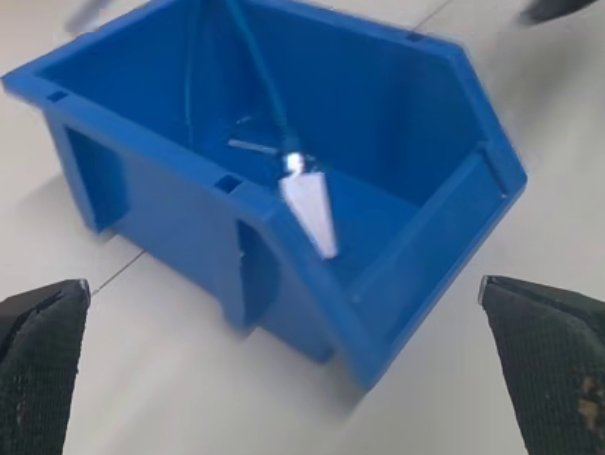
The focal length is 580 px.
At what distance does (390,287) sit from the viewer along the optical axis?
193mm

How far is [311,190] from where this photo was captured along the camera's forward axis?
0.863 ft

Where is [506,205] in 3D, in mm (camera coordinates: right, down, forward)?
(79, -8, 235)

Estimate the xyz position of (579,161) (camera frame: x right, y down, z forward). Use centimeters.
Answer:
(13.6, -3.2, 30.0)

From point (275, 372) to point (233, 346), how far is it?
0.021 m

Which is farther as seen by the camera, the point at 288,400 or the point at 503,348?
the point at 288,400

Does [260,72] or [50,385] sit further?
[260,72]

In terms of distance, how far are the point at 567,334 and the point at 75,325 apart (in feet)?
0.244

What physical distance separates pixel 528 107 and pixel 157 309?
0.233 m

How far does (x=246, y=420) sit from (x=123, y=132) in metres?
0.112

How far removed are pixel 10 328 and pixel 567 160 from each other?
0.947ft

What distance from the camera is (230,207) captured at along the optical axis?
0.567 feet

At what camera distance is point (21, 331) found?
73 mm

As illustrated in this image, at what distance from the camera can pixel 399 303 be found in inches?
7.71

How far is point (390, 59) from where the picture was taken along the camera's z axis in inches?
9.50

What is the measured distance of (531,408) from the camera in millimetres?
90

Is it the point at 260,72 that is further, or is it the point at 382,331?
the point at 260,72

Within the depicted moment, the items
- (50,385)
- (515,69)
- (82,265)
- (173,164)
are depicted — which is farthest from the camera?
(515,69)

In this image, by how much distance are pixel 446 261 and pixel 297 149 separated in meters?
0.104

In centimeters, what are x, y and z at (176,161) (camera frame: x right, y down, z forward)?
(-4.2, -2.2, 18.7)

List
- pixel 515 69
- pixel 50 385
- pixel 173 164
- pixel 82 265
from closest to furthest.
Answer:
pixel 50 385 < pixel 173 164 < pixel 82 265 < pixel 515 69

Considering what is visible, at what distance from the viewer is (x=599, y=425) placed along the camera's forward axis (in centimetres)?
7.4

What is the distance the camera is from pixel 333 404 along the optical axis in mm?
207
